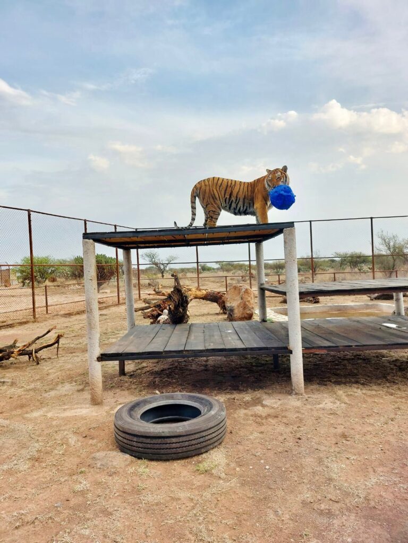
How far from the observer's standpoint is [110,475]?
2.61 meters

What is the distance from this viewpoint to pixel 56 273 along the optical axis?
77.9ft

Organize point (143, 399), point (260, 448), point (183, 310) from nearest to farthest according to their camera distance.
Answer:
point (260, 448), point (143, 399), point (183, 310)

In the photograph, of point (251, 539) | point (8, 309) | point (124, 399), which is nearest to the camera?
point (251, 539)

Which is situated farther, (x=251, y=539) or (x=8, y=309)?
(x=8, y=309)

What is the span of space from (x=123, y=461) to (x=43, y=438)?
96 cm

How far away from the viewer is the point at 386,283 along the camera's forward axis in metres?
5.34

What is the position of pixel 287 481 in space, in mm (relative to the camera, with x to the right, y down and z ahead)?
(586, 1480, 2463)

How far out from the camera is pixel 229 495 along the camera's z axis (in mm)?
2320

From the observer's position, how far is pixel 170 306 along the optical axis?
8.31 meters

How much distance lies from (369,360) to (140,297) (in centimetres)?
1195

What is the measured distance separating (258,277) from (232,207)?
148 centimetres

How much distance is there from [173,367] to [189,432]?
9.47 ft

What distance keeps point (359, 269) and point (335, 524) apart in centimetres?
2621

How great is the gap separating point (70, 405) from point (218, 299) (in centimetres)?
741

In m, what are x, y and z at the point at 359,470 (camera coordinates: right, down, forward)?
(1.14, 1.46, 2.56)

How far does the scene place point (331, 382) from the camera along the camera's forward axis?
467 centimetres

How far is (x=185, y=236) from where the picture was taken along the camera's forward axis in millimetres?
4914

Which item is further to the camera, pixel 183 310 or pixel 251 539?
pixel 183 310

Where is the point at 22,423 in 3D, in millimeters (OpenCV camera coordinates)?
(-1874, 1568, 3602)

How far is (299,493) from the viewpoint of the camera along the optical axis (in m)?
2.32

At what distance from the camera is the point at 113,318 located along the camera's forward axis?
11.0 m

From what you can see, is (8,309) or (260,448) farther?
(8,309)
